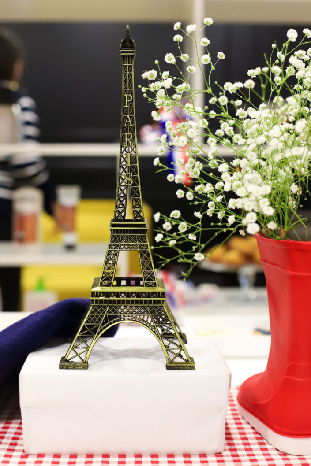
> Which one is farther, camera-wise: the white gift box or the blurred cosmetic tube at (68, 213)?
The blurred cosmetic tube is deeper.
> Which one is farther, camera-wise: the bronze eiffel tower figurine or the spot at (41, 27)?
The spot at (41, 27) is deeper.
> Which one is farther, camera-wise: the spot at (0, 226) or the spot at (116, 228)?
The spot at (0, 226) is deeper.
